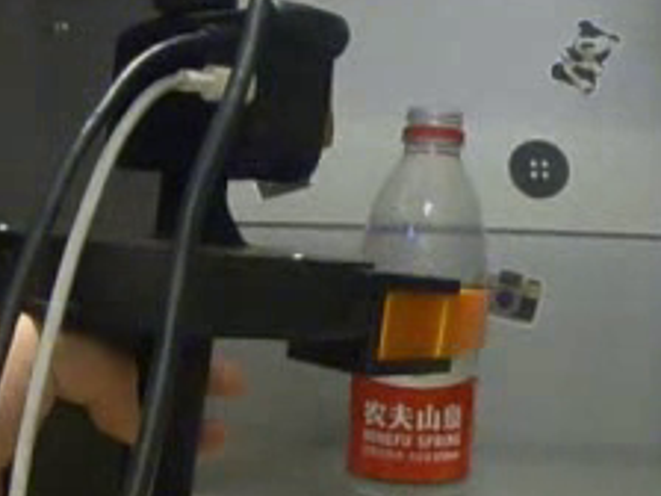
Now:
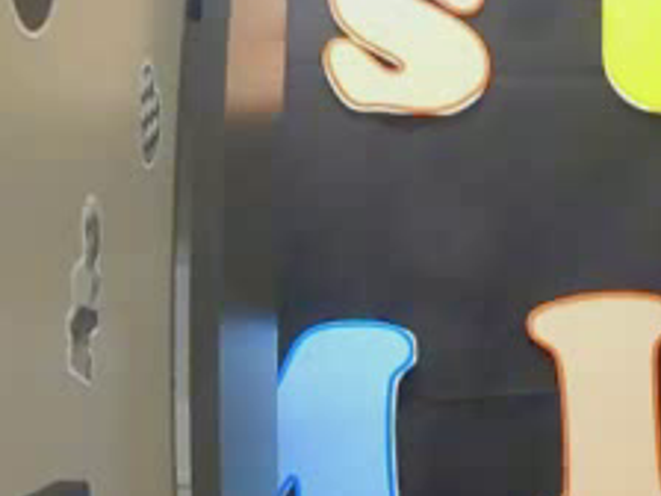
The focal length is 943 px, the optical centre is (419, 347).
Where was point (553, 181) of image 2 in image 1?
out of view
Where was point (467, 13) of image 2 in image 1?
out of view
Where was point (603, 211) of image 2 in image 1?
out of view
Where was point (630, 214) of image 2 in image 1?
out of view
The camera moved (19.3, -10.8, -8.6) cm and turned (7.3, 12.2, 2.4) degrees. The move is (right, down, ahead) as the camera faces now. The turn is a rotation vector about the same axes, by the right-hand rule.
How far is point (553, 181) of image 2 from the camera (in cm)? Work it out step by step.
In image 1: out of view, so can't triangulate
Depth by eye: about 90.0 cm
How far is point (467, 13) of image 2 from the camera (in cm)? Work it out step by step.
In image 1: out of view, so can't triangulate
Depth by eye: about 90.4 cm
